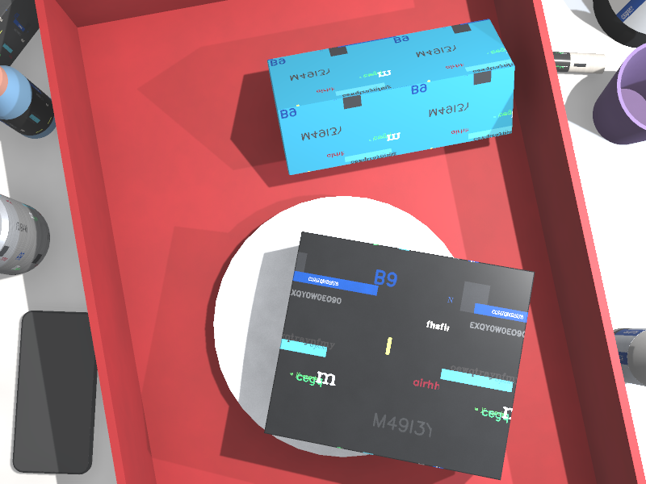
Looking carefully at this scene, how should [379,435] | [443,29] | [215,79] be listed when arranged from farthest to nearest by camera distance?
[215,79] > [443,29] > [379,435]

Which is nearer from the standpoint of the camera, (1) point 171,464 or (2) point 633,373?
(2) point 633,373

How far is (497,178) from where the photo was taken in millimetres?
846

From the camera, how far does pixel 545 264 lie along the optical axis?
0.84m

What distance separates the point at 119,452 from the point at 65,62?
32.7cm

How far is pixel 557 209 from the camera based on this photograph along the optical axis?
30.80 inches

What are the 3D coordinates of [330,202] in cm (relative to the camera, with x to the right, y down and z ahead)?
(0.7, -3.5, 82.2)

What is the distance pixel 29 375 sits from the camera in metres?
0.82

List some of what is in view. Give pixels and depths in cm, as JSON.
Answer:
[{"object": "battery", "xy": [580, 62], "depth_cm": 84.1}]

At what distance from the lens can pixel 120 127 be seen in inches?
33.31

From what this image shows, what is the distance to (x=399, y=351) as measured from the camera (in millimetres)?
727

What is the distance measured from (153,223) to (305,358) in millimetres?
207

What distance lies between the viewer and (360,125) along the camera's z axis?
770mm

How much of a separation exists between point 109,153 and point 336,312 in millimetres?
271

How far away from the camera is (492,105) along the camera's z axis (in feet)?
2.55

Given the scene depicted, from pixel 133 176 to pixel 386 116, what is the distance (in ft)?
0.80

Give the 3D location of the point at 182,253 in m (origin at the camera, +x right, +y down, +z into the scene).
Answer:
(-0.128, 0.011, 0.837)

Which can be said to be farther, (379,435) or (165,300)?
(165,300)
